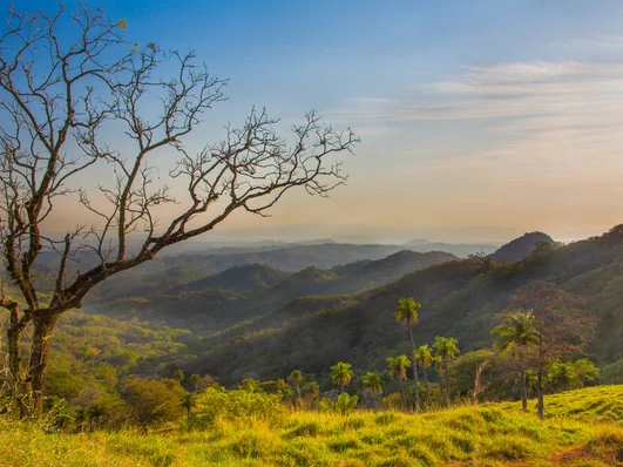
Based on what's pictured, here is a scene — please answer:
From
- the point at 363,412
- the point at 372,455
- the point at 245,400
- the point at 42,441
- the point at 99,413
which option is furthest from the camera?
the point at 99,413

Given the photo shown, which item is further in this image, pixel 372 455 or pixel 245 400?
pixel 245 400

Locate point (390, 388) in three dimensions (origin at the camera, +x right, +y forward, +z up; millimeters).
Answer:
(14706, 74329, -29029)

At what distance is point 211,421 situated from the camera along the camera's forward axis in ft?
31.2

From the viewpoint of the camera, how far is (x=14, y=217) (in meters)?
7.54

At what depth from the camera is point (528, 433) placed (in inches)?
299

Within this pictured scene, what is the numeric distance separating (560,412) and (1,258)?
111 ft

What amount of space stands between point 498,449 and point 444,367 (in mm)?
60835

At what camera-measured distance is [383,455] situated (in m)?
6.25

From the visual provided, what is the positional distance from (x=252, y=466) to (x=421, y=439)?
116 inches

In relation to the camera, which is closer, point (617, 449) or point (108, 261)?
point (617, 449)

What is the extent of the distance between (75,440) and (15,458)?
1.93m

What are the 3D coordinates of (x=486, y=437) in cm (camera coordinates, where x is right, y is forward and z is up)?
(318, 721, -370)

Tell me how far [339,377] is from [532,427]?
51.5 m

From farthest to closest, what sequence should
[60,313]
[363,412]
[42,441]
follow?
[363,412]
[60,313]
[42,441]

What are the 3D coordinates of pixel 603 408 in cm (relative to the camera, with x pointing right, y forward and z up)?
(1982, 2688, -1189)

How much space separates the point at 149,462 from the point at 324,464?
2532mm

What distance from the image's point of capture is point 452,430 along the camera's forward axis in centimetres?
736

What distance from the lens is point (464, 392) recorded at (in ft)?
184

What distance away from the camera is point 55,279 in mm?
7981

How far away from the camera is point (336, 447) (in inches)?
264

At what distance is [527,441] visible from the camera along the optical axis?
703 centimetres

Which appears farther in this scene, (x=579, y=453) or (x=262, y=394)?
(x=262, y=394)
